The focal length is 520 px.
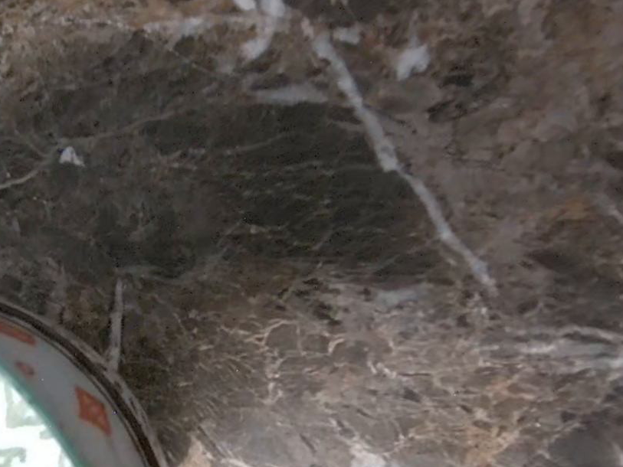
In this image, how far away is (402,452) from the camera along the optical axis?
161 mm

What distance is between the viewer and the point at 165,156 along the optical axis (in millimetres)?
159

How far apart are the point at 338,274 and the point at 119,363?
0.073m

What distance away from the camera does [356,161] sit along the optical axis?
0.163 metres

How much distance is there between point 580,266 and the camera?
0.165m

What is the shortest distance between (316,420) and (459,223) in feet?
0.212

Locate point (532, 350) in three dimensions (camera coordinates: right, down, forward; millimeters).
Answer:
(57, 31, 164)

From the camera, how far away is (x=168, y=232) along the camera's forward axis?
15.9 cm

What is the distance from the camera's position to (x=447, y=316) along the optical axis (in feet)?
0.535

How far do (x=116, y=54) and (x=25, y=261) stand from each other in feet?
0.222

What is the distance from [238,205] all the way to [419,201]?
4.9cm

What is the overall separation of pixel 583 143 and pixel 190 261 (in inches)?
4.12

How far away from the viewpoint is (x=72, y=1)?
0.159 m

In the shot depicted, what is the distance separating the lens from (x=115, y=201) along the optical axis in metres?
0.158

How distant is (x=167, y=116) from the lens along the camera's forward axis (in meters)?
0.160

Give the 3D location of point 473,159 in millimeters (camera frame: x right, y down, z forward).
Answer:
(39, -16, 164)

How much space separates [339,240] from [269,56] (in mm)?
53

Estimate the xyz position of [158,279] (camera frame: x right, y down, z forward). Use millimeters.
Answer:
(-47, 13, 158)
